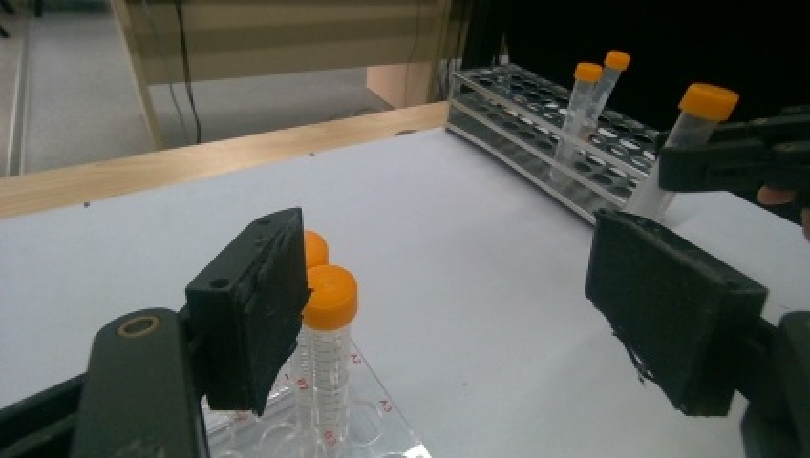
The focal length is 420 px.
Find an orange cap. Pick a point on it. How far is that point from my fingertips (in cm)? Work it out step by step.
Where the fingertips would meet: pixel (441, 236), depth ≈ 11.2 cm
Orange cap: pixel (329, 310), depth ≈ 13.2 cm
Ahead = object depth - fingertip depth = 13.2 - 11.2 = 2.0 cm
Right of the fingertips ≈ -3.4 cm
Down from the fingertips ≈ 2.4 cm
Total distance = √(ahead² + right² + down²) = √(2.0² + (-3.4)² + 2.4²) = 4.6 cm
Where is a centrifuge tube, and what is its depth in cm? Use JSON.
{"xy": [707, 105], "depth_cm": 19.1}
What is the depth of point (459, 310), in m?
0.30
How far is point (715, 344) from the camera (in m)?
0.07
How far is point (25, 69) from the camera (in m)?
2.06
